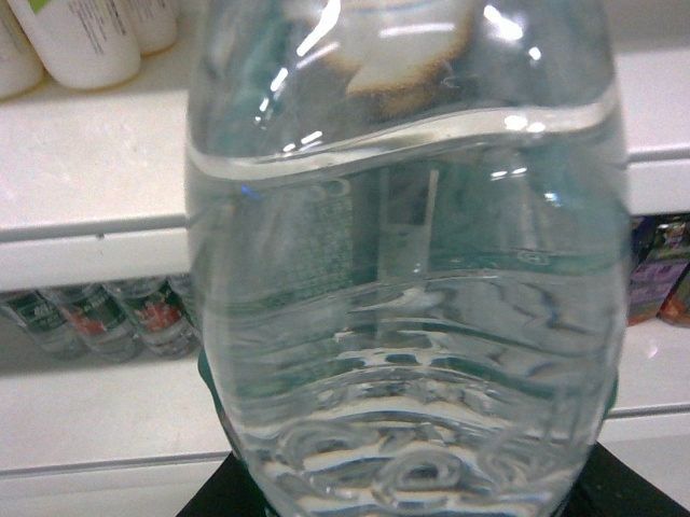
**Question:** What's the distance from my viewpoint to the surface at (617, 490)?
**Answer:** 0.067m

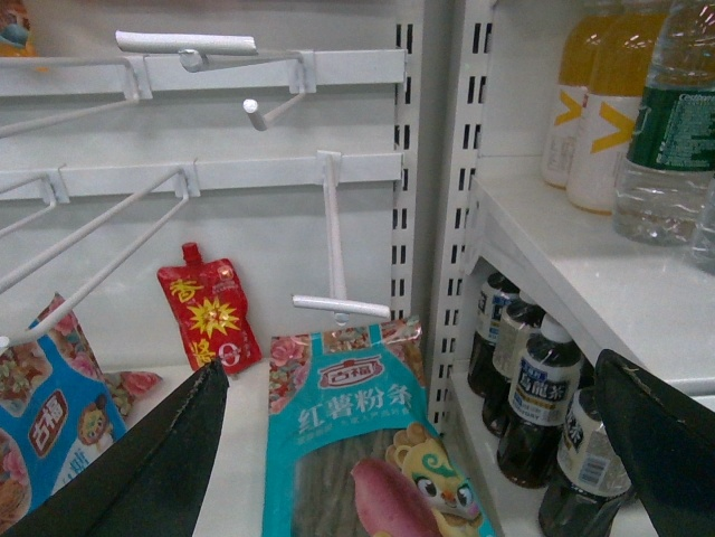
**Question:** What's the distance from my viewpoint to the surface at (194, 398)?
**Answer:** 0.083m

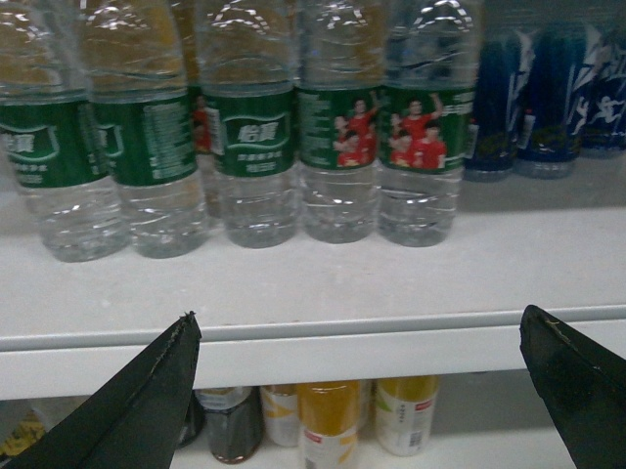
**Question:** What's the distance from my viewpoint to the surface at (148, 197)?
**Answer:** 0.270m

